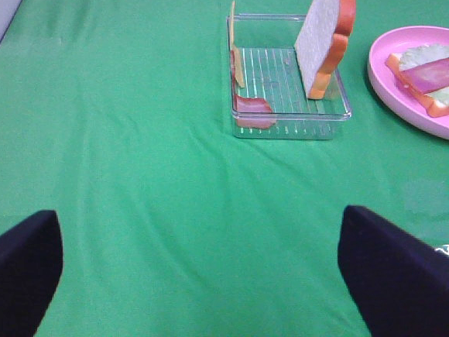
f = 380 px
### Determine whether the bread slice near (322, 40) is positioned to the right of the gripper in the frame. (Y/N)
Y

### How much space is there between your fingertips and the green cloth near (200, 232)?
27.1 cm

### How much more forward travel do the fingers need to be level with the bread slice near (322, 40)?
36.8 cm

